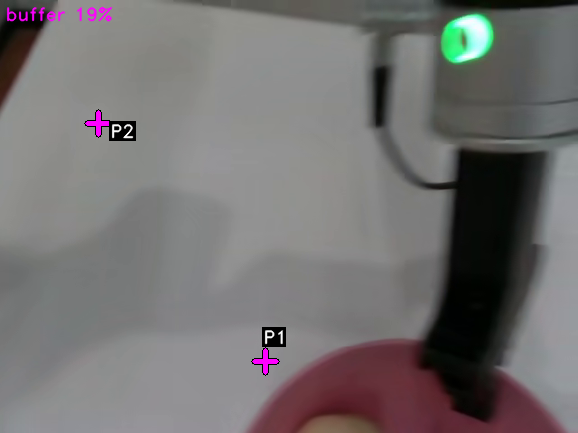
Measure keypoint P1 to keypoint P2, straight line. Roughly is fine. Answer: approx 10 inches
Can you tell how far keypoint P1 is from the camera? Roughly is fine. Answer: It's about 14 inches away.
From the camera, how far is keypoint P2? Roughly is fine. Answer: Its depth is about 19 inches.
